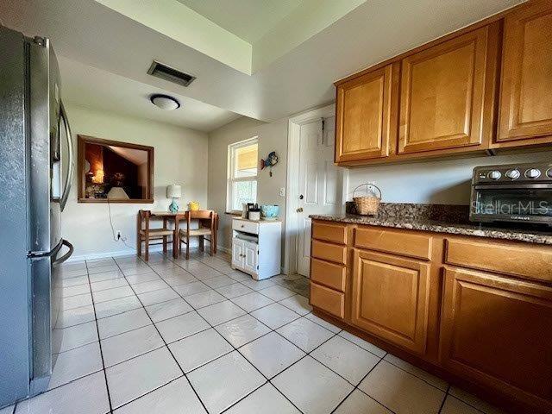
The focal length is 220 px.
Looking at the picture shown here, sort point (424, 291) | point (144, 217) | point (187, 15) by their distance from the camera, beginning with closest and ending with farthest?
point (424, 291)
point (187, 15)
point (144, 217)

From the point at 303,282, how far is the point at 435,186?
1.76 m

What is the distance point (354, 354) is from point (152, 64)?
8.85 feet

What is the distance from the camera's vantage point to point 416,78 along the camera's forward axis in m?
1.57

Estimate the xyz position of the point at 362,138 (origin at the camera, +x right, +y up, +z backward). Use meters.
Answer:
(0.72, 0.57, -1.85)

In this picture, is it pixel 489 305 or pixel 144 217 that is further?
pixel 144 217

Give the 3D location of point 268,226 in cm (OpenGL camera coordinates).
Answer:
(-9, -25, -288)

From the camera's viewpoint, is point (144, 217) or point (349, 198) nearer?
point (349, 198)

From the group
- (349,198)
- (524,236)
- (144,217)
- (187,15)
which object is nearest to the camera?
(524,236)

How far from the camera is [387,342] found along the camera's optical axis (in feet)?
5.06

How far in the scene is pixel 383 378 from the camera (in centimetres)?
131

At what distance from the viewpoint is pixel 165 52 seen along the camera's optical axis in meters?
1.70

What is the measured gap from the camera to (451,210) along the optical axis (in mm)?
1666

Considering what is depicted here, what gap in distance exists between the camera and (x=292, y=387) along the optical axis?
1.23m

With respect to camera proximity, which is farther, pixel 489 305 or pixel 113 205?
pixel 113 205

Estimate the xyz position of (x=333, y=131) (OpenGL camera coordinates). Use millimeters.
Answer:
(665, 875, -2598)

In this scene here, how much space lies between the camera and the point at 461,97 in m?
1.39

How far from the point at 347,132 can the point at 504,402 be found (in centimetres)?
191

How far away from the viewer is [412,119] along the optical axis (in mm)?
1593

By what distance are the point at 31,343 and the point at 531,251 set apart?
94.4 inches

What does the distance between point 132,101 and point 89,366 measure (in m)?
3.23

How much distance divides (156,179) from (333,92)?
11.1 feet

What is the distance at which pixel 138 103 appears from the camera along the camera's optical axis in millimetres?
3262
